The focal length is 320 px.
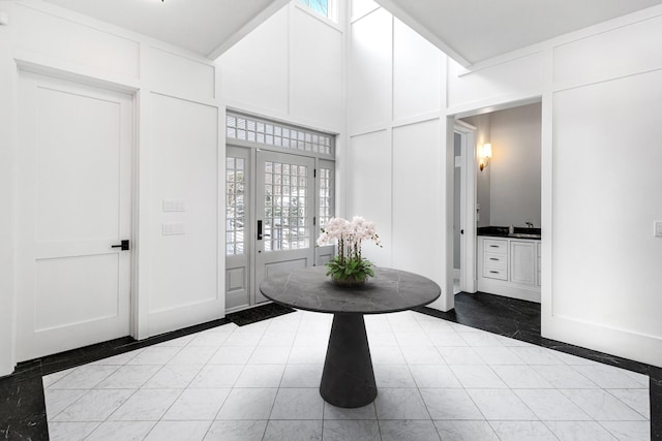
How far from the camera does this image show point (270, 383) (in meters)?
2.27

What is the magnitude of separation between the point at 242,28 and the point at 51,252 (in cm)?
254

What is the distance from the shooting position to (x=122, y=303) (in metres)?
3.04

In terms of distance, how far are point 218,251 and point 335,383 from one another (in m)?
2.14

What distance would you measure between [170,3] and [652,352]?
4781mm

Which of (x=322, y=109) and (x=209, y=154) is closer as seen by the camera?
(x=209, y=154)

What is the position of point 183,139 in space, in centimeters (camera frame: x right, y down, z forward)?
(-153, -84, 328)

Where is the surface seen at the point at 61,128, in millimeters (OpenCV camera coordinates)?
(-2288, -782, 2688)

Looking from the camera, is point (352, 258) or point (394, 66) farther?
point (394, 66)

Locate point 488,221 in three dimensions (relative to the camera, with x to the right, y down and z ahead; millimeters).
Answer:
(2645, 17, 5309)

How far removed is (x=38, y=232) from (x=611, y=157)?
487 cm

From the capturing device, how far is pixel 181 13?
8.70 feet

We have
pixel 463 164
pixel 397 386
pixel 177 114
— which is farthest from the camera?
pixel 463 164

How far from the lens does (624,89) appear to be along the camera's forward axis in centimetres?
267

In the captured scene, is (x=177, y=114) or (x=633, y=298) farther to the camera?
(x=177, y=114)

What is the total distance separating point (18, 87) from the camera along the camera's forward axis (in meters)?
2.47

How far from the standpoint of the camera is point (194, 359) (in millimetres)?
2633

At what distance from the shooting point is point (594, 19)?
2684 millimetres

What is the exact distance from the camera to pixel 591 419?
1888mm

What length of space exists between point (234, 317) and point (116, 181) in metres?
1.87

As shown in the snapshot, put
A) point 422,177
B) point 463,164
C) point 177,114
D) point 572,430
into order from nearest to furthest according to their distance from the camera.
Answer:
point 572,430 → point 177,114 → point 422,177 → point 463,164

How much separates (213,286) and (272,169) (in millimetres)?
1648

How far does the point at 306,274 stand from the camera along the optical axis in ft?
7.95
